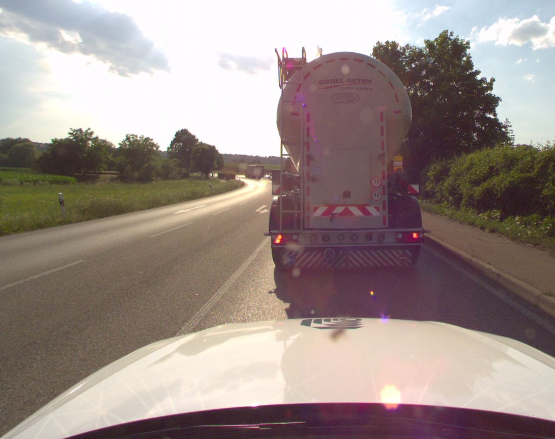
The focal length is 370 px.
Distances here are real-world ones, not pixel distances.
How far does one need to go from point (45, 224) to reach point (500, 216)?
1407 centimetres

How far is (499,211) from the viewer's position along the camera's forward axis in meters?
9.95

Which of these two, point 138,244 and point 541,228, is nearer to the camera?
point 541,228

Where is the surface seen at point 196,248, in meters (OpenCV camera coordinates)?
(-1.73, 0.60, 8.69)

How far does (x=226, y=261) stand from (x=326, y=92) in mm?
3533

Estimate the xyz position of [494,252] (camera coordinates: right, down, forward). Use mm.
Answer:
(4034, 616, 6533)

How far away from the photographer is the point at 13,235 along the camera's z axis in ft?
37.4

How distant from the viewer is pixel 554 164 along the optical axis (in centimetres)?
849

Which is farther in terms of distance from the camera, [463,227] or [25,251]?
[463,227]

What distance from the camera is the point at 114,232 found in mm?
11501

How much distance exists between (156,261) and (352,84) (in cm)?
480

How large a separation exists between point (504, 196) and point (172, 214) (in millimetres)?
12898

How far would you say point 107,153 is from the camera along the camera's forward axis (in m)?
78.9

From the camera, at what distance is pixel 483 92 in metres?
24.2

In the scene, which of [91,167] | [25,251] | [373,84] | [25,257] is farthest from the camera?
[91,167]

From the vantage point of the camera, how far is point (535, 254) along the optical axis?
6280mm

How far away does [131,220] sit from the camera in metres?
14.9

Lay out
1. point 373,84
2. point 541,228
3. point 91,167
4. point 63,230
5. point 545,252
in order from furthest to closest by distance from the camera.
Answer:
point 91,167, point 63,230, point 541,228, point 545,252, point 373,84

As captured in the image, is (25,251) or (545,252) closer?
(545,252)

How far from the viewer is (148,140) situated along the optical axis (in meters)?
78.0

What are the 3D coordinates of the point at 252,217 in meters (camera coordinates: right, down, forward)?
(-0.90, -0.12, 15.16)

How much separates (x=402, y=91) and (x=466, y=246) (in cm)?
332

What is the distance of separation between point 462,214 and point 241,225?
7538 mm
